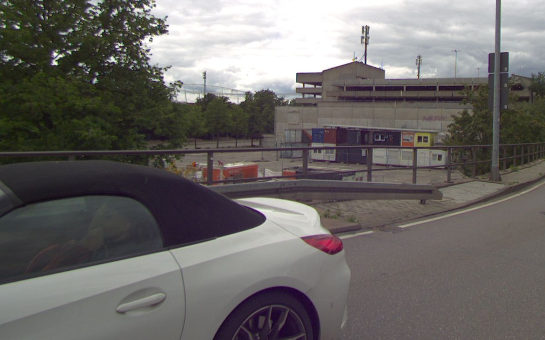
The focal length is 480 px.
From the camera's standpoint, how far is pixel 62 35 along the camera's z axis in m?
16.8

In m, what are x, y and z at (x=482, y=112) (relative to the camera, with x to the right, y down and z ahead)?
(14.20, -3.75, 30.95)

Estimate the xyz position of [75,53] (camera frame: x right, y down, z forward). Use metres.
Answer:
(-7.19, -4.15, 17.80)

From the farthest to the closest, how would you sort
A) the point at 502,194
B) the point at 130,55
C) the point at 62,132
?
1. the point at 130,55
2. the point at 62,132
3. the point at 502,194

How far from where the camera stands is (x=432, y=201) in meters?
9.92

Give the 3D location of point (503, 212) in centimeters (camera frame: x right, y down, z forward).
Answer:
(456, 80, 915)

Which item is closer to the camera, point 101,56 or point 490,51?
point 490,51

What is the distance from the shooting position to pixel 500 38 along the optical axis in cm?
1363

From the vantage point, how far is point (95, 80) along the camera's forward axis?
1902 centimetres

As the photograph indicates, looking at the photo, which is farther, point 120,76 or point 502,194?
point 120,76

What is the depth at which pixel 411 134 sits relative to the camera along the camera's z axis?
7706 cm

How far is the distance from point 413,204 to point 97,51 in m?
13.2

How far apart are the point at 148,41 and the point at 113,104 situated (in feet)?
10.8

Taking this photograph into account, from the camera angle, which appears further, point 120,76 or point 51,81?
point 120,76

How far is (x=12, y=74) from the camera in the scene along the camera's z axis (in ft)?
52.2

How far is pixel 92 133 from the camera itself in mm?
14263

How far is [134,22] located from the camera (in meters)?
18.0

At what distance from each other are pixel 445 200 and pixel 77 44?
13.0 meters

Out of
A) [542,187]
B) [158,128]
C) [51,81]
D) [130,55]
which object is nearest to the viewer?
[542,187]

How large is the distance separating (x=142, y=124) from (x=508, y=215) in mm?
12443

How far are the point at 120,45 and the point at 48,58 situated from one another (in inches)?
108

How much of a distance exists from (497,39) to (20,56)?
590 inches

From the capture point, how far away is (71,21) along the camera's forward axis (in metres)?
18.0
